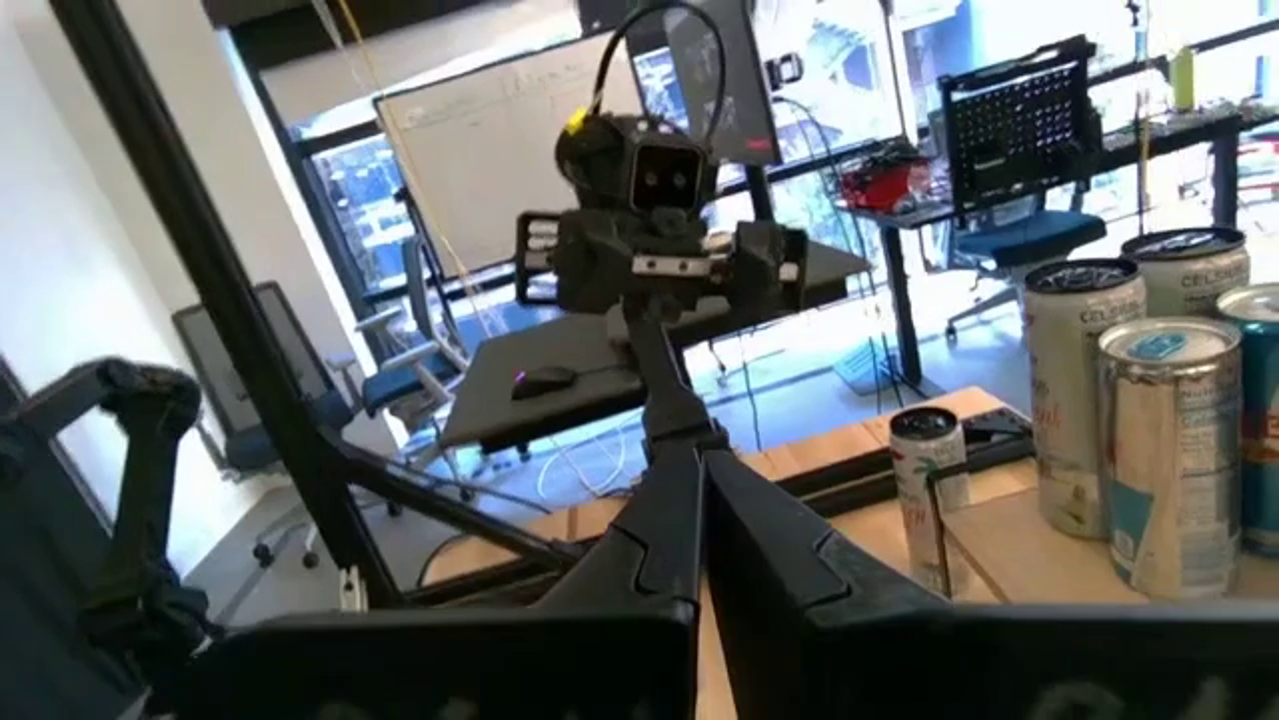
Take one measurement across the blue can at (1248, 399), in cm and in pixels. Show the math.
Actual span: about 13.1 cm
Opposite edges: (1248, 289), (1248, 549)
Span in the image = 549 - 289 = 260 px
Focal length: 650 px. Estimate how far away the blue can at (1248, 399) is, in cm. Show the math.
Distance from the camera = focal length * actual span / span in the image = 650 * 13.1 / 260 = 32.8 cm
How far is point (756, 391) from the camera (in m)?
3.071
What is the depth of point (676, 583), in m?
0.062
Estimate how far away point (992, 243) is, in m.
2.728
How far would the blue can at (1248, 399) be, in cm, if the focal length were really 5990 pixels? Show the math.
Distance from the camera = focal length * actual span / span in the image = 5990 * 13.1 / 260 = 301.8 cm
